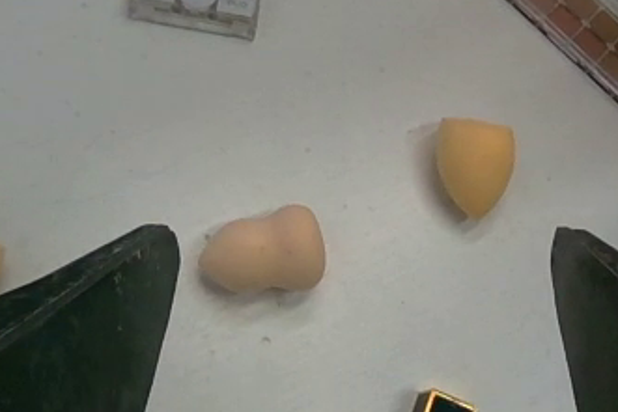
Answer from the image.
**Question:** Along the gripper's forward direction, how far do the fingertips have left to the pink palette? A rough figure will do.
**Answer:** ~27 cm

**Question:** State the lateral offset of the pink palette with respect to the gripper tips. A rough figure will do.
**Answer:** right: 12 cm

